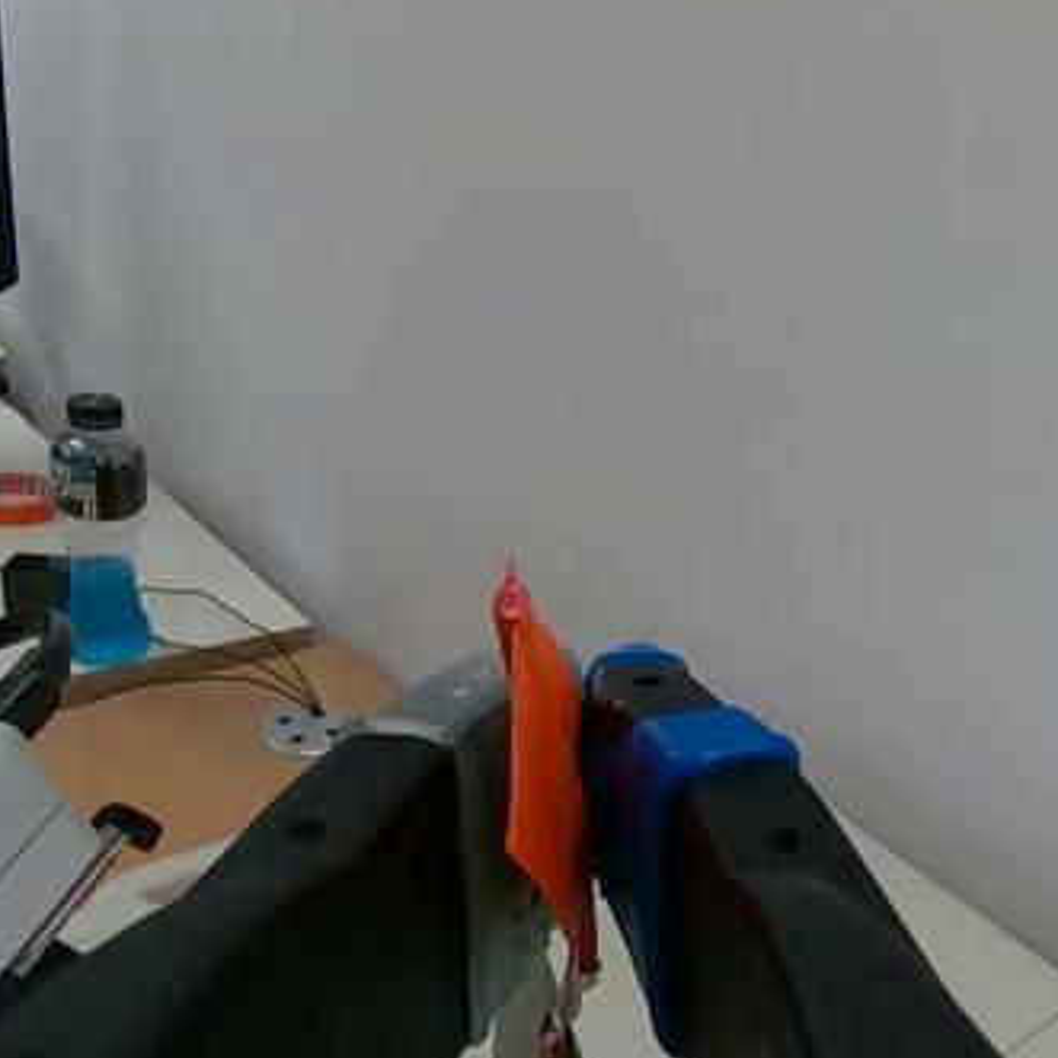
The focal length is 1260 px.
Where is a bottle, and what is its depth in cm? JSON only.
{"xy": [97, 458], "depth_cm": 94.3}
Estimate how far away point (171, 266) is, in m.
1.22
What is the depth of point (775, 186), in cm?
68.9
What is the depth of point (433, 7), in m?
0.85
